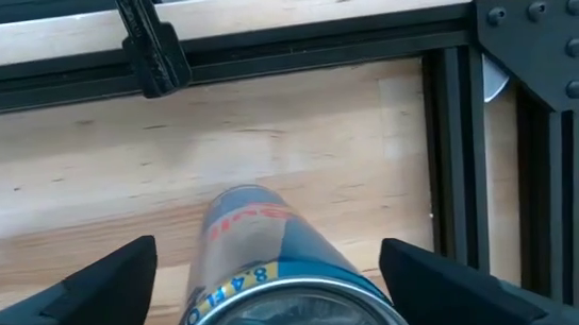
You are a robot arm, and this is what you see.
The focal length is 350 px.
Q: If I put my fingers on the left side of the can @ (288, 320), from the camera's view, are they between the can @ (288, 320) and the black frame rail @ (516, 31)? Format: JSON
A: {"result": "no"}
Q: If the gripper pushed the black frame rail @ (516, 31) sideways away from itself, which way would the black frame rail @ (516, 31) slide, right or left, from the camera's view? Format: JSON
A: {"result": "right"}
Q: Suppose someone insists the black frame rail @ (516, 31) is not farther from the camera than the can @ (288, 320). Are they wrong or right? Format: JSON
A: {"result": "wrong"}
